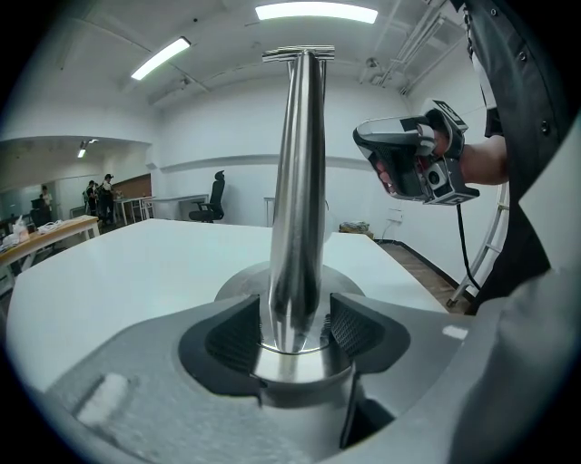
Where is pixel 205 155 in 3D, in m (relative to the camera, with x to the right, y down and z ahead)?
(-1.790, -1.510, 2.356)

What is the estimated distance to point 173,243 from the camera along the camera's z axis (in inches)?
11.53

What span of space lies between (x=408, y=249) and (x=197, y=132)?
4.83 m

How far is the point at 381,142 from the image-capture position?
12.7cm

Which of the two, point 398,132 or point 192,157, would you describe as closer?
point 398,132

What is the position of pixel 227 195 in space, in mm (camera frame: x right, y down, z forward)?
(-1341, -681, 2640)

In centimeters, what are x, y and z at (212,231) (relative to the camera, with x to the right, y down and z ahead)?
(-24.8, 1.1, 39.2)

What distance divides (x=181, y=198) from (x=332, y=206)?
108.21 inches

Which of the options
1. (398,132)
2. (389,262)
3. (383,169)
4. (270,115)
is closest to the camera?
(398,132)

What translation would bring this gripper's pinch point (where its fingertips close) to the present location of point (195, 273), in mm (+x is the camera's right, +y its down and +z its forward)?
(-180, 28, 97)

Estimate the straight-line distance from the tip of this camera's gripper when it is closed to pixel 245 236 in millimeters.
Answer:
297

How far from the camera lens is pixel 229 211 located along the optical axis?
2.74 metres

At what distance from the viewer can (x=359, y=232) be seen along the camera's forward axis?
83.87 inches

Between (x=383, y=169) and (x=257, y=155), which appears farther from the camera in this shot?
(x=257, y=155)

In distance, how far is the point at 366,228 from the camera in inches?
87.34

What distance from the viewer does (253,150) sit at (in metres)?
2.25

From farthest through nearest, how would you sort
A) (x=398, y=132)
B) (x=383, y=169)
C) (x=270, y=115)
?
1. (x=270, y=115)
2. (x=383, y=169)
3. (x=398, y=132)

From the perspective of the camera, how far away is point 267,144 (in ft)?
7.19

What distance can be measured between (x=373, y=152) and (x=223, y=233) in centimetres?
40.2

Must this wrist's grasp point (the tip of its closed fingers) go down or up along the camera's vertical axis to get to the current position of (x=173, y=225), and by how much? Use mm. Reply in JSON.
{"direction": "up", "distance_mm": 64}

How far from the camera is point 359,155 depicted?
205.5cm

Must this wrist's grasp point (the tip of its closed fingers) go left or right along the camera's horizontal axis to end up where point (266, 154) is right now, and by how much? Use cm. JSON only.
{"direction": "left", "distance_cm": 46.5}

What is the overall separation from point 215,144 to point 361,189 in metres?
2.97

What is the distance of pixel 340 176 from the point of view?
226.7 cm

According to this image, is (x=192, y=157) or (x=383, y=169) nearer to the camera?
(x=383, y=169)

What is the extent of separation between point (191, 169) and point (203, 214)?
55.57 inches

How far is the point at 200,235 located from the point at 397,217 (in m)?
2.98
